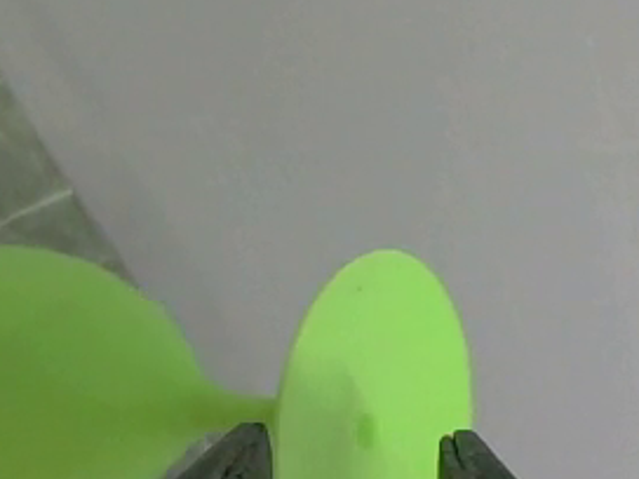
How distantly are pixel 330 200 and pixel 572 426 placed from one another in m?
0.18

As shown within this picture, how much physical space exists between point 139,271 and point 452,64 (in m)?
0.25

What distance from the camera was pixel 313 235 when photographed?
1.569ft

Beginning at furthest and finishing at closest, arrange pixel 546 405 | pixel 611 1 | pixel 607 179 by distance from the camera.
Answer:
1. pixel 546 405
2. pixel 607 179
3. pixel 611 1

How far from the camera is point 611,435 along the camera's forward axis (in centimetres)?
48.1

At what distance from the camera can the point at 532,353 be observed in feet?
1.53

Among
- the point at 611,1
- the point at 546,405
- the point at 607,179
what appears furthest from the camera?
the point at 546,405

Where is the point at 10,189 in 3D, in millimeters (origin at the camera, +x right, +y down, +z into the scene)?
(-156, -25, 487)

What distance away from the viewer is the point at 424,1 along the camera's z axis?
1.226ft

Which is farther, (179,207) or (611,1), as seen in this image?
(179,207)

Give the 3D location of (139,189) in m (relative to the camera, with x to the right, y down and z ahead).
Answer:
(-0.095, -0.026, 0.506)

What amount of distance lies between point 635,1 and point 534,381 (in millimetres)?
214

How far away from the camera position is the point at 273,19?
407 millimetres

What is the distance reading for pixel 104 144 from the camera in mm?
494

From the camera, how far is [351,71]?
1.338 feet

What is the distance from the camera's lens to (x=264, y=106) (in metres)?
0.44

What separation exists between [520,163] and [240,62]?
13.3cm

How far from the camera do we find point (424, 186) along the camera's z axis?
0.43 meters

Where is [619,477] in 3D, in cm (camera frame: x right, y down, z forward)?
(16.8, 13.4, 49.8)

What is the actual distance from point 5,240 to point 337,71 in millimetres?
194

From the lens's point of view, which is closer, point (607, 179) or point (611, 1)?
point (611, 1)

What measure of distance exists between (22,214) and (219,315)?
12.5 cm
